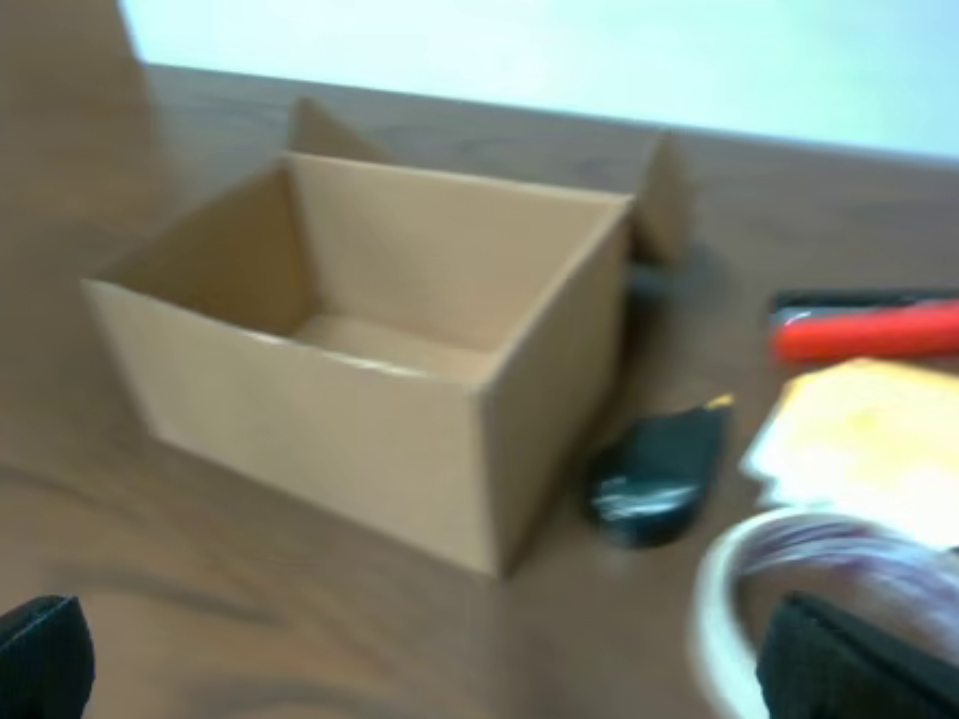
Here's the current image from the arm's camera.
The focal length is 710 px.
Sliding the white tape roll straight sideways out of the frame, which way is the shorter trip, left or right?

right

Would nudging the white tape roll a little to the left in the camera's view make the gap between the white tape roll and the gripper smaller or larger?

smaller

